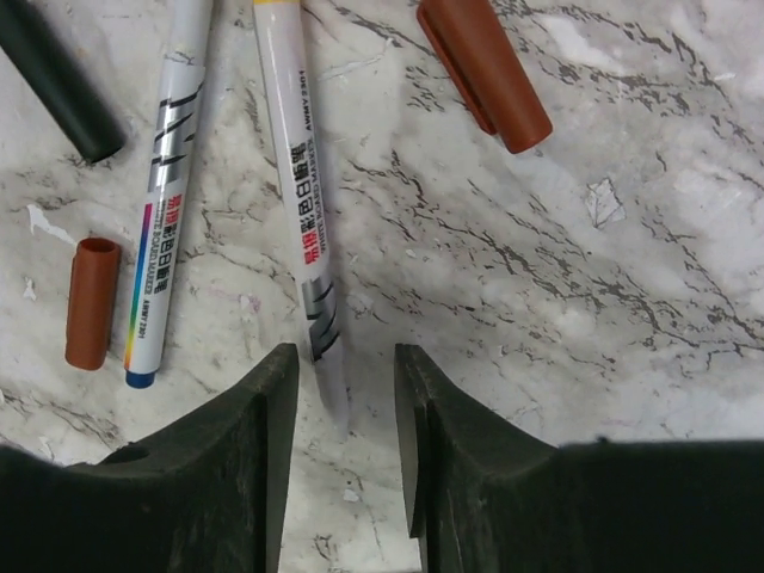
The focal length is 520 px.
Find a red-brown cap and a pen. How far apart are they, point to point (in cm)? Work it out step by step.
Red-brown cap: pixel (98, 253), depth ≈ 14.6 cm
Pen: pixel (183, 72), depth ≈ 12.2 cm
Difference in the image plane ≈ 5.3 cm
Depth difference = 14.6 − 12.2 = 2.4 cm
Distance = √(difference in the image plane² + depth difference²) = √(5.3² + 2.4²) = 5.8 cm
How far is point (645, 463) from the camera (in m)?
0.033
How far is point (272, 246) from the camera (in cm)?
14.5
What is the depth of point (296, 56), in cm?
11.8
